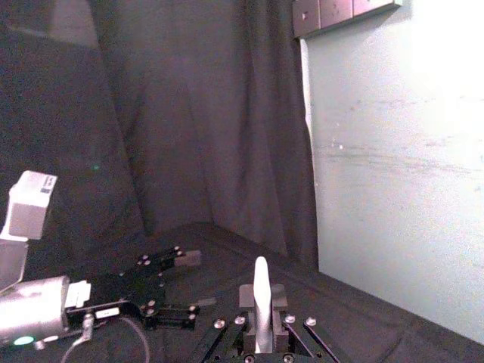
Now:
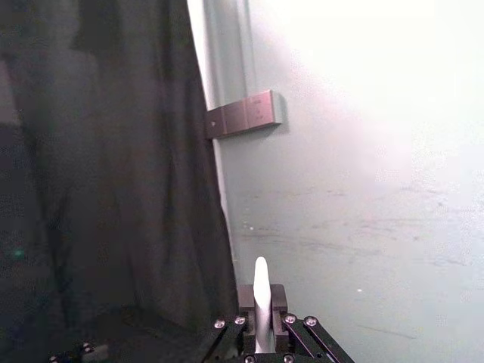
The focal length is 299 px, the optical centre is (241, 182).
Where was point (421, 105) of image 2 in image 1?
out of view
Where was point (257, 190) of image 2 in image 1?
[354, 101]
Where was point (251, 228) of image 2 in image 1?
[340, 147]
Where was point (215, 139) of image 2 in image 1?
[302, 39]
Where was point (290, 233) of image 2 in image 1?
[392, 152]
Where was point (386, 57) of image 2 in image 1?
out of view
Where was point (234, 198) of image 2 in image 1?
[321, 111]
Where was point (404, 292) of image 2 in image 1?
out of view
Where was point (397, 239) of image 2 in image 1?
out of view
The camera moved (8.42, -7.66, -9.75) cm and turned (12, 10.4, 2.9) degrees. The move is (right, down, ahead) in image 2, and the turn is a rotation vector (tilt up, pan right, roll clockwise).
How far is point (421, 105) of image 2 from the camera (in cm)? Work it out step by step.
Match in image 1: out of view, so can't triangulate
Depth ≈ 59.8 cm
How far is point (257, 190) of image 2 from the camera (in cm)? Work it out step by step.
Match in image 1: (354, 101)
Lens distortion: small
Without the rotation = (354, 101) rotated by (-12, -10.4, -2.9) degrees = (290, 164)
Parallax in x = 290 − 257 = 33 px
Pixels from centre = 290 − 241 = 49 px
Depth = (focal length × move right − pixels from centre × move ahead) ÷ parallax = (299 × 8.42 − 49 × (-9.75)) ÷ 33 = (2517.58 − (-477.75)) ÷ 33 = 2995.33 ÷ 33 = 90.8 cm
